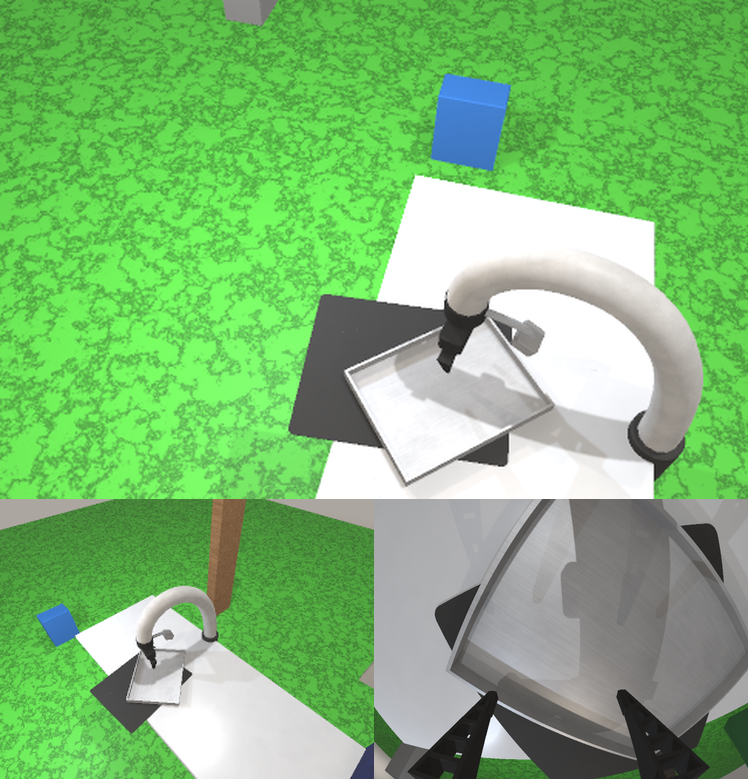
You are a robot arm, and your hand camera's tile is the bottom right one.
Give me the depth of the tray seen at column 601, row 622. -> 155 millimeters.
Which one is deeper in the image, the surface at column 455, row 537 or the surface at column 502, row 691? -> The surface at column 502, row 691.
What's the z-distance of the surface at column 582, row 680 from the camera? -> 181 millimeters.
Estimate how far from the lens the surface at column 627, row 648 is. -> 165 millimeters.
How far back from the lens is the surface at column 374, row 598? -> 151 millimeters.
Does the surface at column 388, row 612 sit beyond the 100 millimeters mark from the camera? -> Yes.
Can you tell how far the surface at column 403, row 511 is from the camera? -> 112 millimeters.
How far is it from the tray seen at column 601, row 622 over to the surface at column 374, row 598? -> 277 millimeters.
